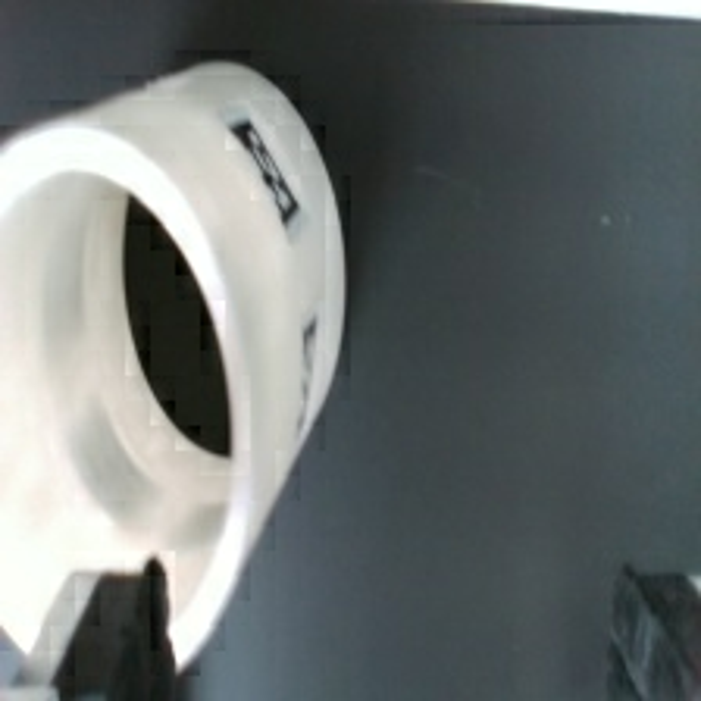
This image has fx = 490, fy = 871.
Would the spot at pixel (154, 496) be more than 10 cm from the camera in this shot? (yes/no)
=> Yes.
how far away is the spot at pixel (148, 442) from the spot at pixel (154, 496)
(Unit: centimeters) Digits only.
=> 2.2
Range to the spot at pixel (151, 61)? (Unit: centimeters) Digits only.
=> 18.0
